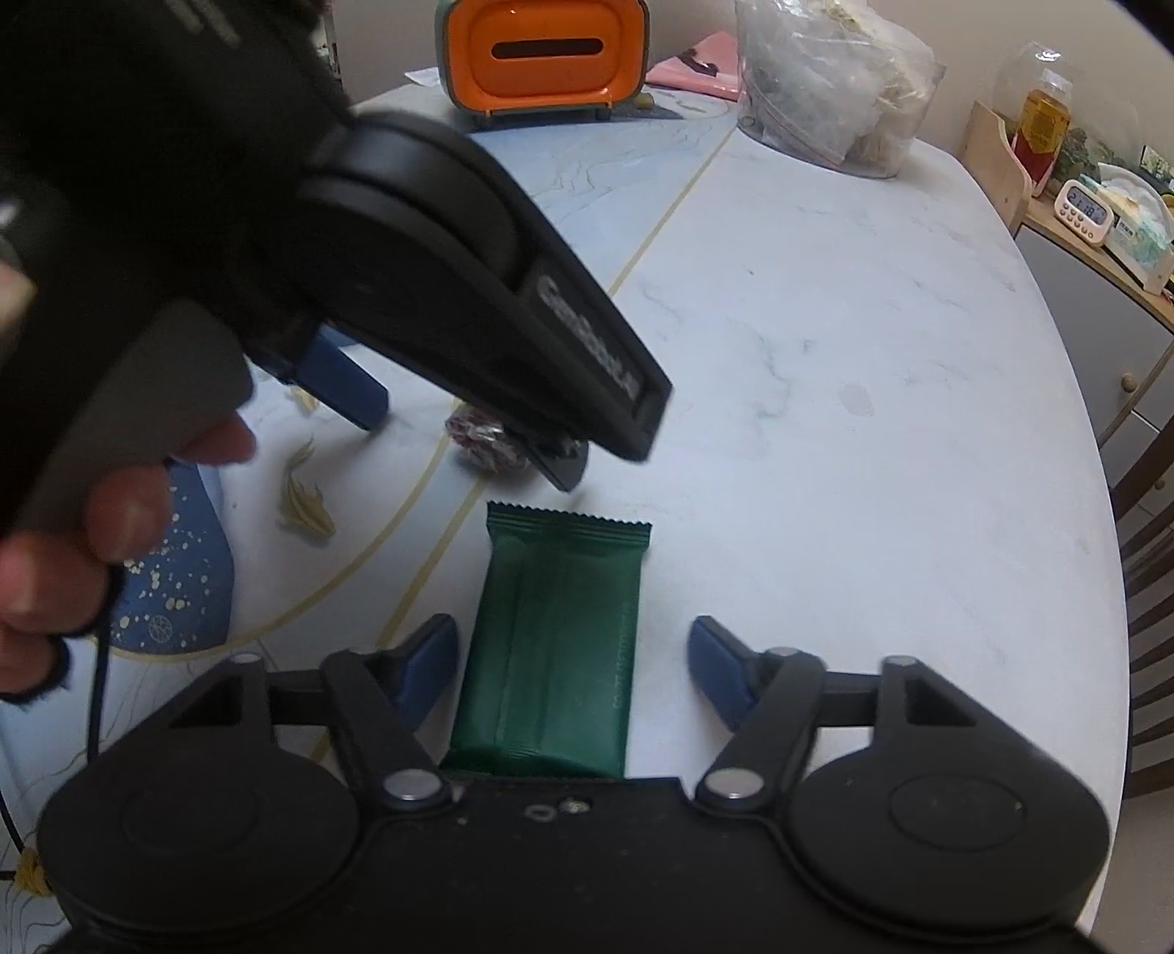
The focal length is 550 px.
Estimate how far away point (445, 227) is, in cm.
6.0
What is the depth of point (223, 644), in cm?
15.6
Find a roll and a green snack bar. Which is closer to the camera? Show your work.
Roll: at (481, 439), depth ≈ 18.0 cm
Green snack bar: at (555, 643), depth ≈ 15.2 cm
Comparison: 15.2 < 18.0
Closer: green snack bar
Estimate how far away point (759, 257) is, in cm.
29.0
